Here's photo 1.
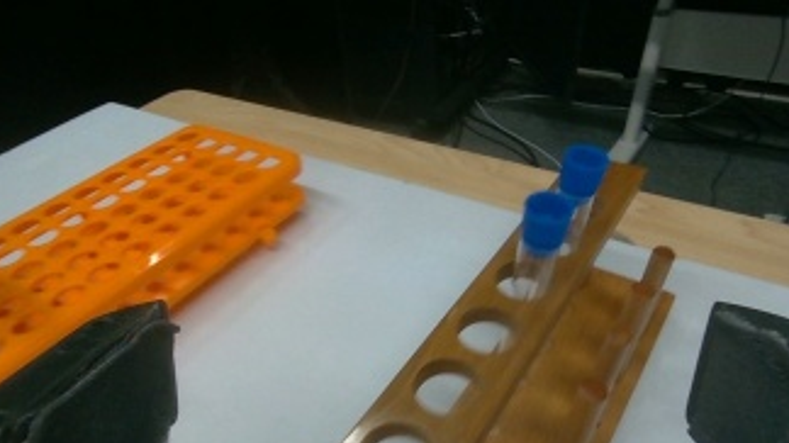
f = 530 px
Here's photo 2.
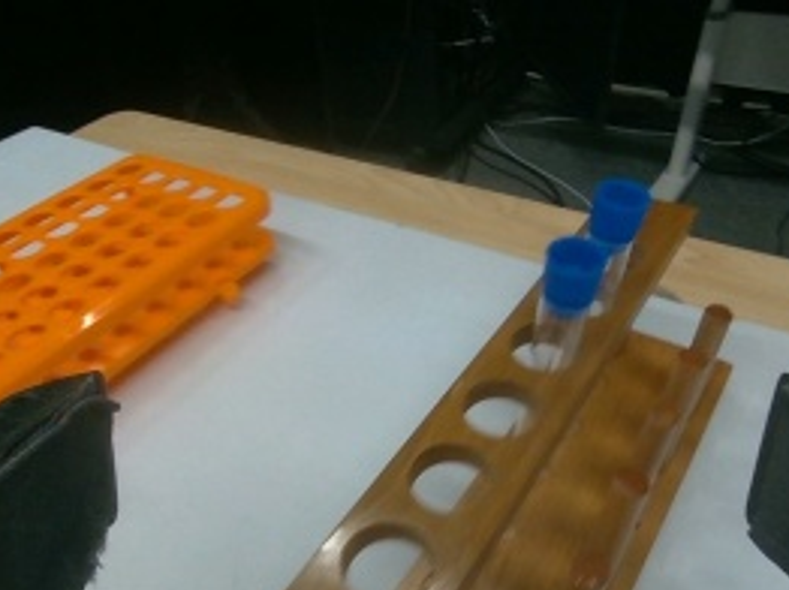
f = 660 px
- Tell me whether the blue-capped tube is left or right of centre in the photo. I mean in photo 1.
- right
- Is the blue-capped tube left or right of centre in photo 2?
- right
